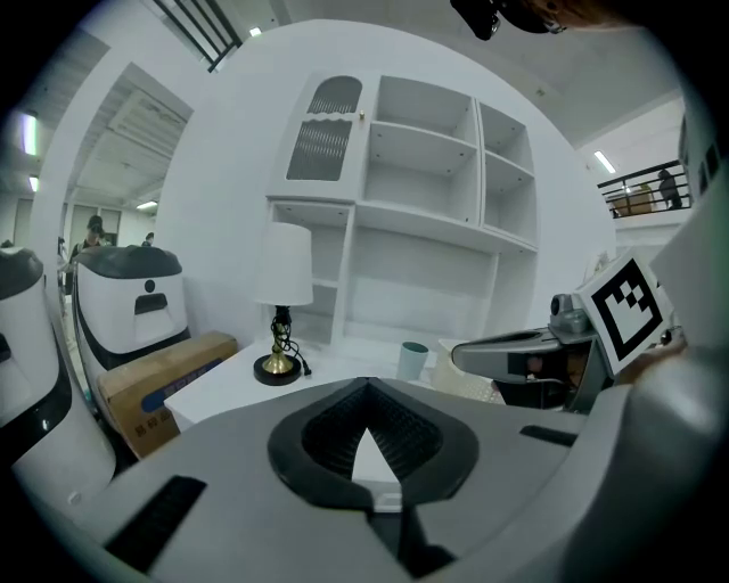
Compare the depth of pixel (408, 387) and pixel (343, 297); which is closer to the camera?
pixel (408, 387)
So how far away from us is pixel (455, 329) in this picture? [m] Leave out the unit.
0.774
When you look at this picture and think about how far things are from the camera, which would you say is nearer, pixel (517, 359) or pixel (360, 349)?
pixel (517, 359)
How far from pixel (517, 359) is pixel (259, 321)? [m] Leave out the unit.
0.651
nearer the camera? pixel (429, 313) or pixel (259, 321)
pixel (259, 321)
